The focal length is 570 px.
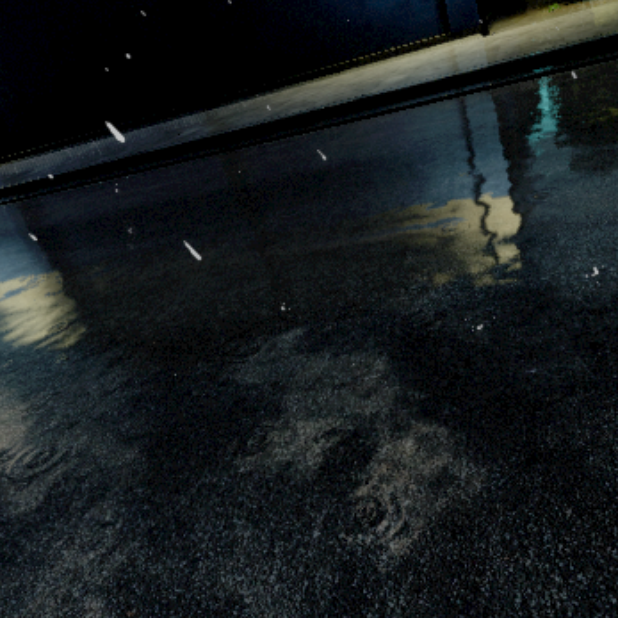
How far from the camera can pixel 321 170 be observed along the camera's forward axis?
6.94 meters

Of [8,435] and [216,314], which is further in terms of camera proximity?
[216,314]

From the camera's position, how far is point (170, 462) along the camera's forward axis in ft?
8.84

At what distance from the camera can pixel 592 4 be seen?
14.0 m

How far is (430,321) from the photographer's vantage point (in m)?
3.01

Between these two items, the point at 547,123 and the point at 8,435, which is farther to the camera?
the point at 547,123

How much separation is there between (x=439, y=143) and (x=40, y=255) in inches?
197

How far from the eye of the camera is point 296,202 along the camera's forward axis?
598 centimetres

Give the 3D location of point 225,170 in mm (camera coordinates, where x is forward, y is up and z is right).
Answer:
(8872, 2142, -1237)

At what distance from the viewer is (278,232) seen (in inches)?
206

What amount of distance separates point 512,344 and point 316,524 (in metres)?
1.22

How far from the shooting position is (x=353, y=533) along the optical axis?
6.46ft

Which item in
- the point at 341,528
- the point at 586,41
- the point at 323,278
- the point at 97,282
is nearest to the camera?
the point at 341,528

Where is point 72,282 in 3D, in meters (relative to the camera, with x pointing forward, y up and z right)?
(5.87, 0.27, -2.27)

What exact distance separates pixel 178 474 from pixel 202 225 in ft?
13.5

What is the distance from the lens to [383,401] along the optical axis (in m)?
2.54

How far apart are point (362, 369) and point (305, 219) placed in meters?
2.76

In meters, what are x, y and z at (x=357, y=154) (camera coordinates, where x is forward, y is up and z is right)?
(7.14, 1.97, 0.63)

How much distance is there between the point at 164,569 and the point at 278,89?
18.1m

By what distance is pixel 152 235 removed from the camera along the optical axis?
656 centimetres

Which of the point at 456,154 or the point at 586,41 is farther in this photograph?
the point at 586,41

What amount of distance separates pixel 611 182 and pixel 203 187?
5648 mm

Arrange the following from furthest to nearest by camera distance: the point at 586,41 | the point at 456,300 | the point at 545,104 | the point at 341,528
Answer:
the point at 586,41, the point at 545,104, the point at 456,300, the point at 341,528
